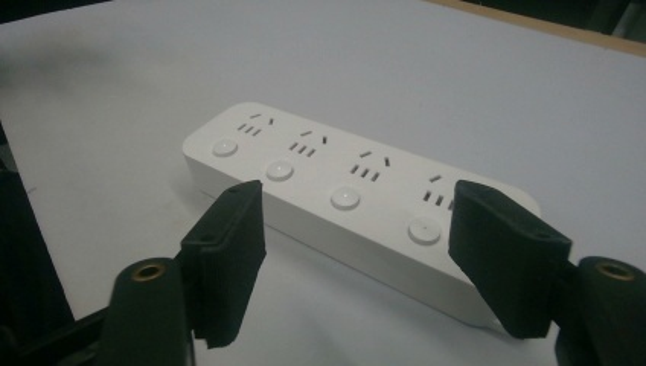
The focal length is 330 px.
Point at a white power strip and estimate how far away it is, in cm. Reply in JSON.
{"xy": [357, 197], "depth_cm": 16.7}
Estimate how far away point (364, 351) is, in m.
0.146
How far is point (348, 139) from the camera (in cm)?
20.3
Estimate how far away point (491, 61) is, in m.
0.341
